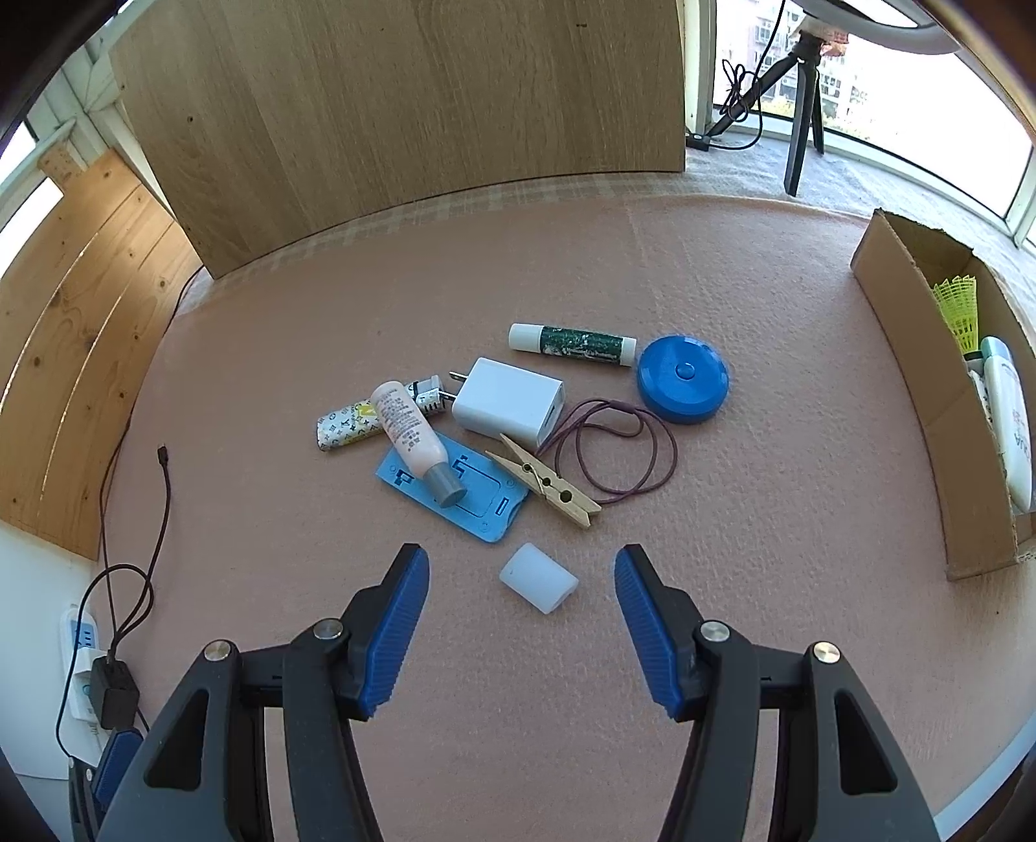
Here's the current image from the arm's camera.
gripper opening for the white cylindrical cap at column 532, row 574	3.0 centimeters
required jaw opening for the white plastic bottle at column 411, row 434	2.0 centimeters
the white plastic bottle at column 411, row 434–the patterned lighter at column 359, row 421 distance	5.1 centimeters
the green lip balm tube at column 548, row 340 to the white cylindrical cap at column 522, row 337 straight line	1.5 centimeters
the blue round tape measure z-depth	19.1 centimeters
